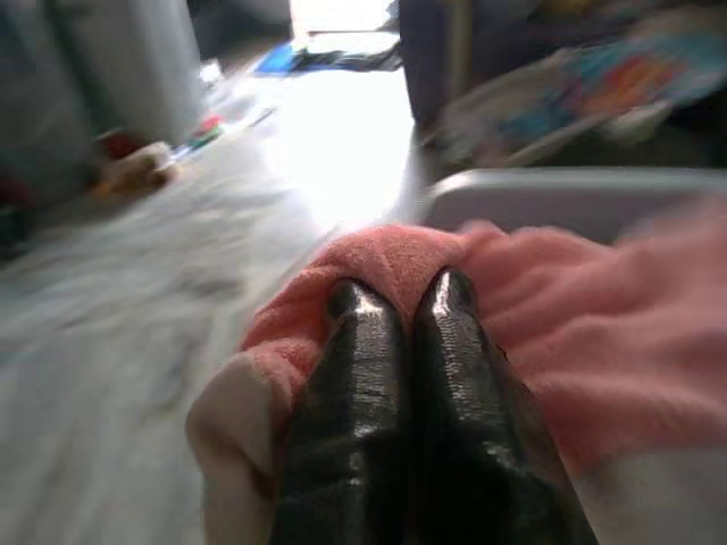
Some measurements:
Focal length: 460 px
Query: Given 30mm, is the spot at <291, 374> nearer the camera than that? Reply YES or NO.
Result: NO
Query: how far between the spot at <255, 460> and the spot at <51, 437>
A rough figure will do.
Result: roughly 1047mm
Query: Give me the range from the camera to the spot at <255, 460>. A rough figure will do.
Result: roughly 78mm
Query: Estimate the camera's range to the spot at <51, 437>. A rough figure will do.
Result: roughly 891mm
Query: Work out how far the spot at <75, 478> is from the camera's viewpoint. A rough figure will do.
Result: roughly 848mm
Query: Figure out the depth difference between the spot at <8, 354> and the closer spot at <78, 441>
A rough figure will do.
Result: roughly 138mm
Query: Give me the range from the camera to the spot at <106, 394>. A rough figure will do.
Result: roughly 938mm
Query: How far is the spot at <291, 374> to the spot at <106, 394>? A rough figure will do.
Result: roughly 1031mm
